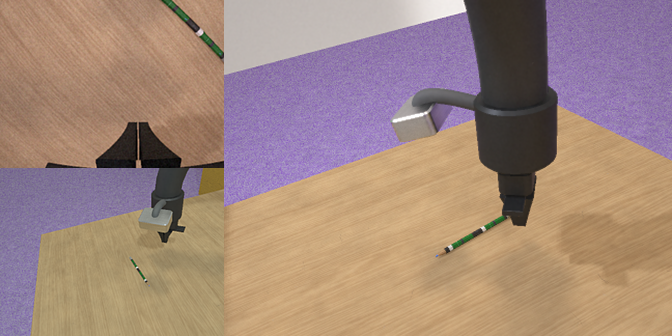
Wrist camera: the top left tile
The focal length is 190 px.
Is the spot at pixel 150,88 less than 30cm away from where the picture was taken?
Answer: Yep
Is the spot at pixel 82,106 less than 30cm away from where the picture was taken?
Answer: Yep
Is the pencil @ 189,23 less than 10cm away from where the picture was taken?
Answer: Nope
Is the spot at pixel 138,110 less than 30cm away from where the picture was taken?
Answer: Yep
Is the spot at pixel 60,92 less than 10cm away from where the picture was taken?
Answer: Nope
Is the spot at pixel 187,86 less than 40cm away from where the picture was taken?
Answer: Yep
